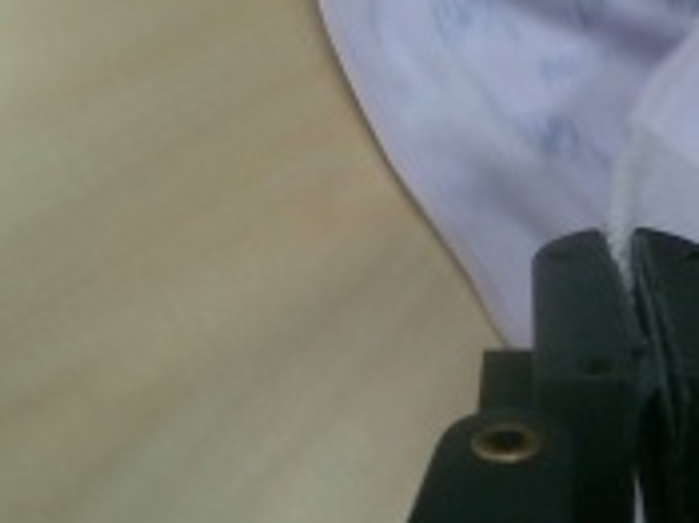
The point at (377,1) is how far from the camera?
About 26.7 cm

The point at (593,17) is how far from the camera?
About 27.1 cm

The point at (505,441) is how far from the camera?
About 7.1 cm

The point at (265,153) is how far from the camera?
About 23.4 cm

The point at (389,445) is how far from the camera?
About 18.8 cm

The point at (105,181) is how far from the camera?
About 22.3 cm

